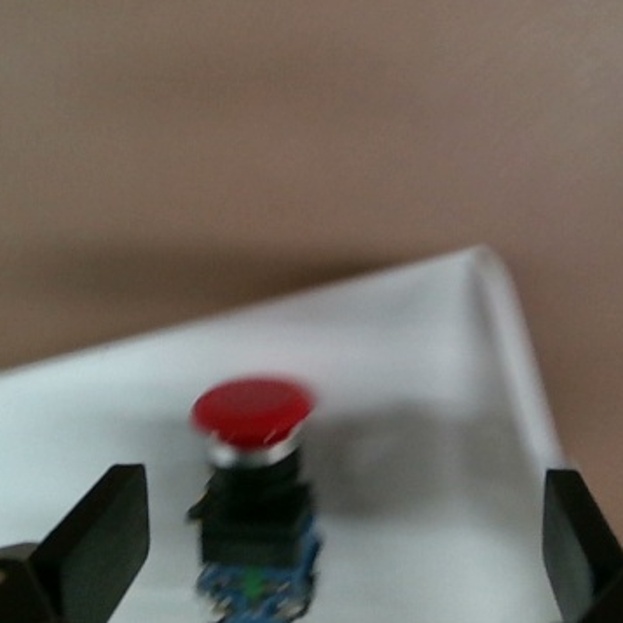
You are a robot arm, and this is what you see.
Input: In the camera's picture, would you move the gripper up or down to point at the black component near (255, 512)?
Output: down
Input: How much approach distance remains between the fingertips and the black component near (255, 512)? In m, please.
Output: 0.051 m
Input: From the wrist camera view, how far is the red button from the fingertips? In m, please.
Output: 0.068 m
